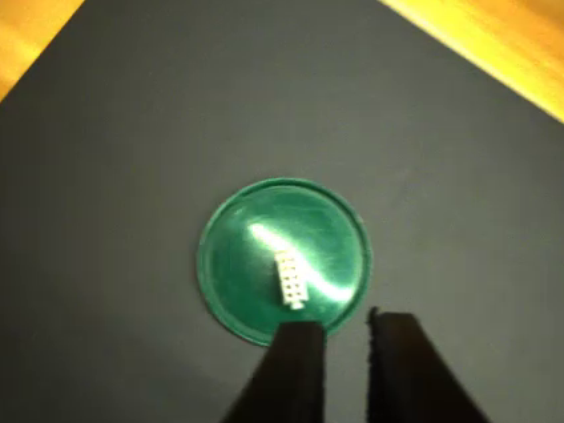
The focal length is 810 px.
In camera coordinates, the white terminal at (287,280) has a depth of 36.2 cm.
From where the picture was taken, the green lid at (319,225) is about 37.1 cm away.
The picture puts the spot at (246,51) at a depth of 36.5 cm.
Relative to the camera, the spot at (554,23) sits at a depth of 40.2 cm.
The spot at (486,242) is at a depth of 37.4 cm.
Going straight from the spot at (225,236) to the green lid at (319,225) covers 4.3 cm.
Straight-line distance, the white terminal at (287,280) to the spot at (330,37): 11.1 cm.
